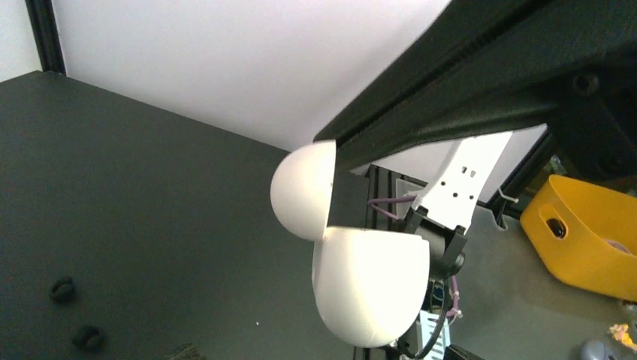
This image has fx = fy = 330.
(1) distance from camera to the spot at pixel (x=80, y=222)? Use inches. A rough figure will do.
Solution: 17
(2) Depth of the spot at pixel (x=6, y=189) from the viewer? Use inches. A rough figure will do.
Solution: 17
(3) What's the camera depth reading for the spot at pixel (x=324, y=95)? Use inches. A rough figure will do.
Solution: 26
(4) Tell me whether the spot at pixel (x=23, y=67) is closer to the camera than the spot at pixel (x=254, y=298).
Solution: no
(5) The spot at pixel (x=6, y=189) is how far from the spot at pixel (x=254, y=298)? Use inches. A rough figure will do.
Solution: 14
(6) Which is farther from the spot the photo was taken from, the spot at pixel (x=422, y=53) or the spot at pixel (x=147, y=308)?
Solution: spot at pixel (x=147, y=308)
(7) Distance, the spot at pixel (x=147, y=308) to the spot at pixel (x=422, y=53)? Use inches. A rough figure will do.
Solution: 16
